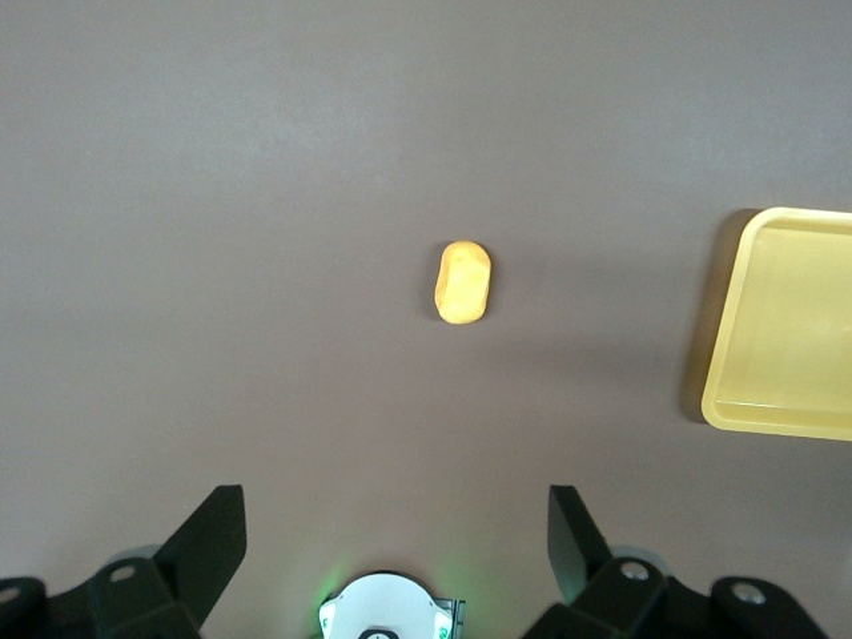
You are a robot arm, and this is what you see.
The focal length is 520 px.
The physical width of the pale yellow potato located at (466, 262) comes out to 55 millimetres.
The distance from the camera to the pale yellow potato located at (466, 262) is 549 millimetres.
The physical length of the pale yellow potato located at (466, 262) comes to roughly 93 millimetres.
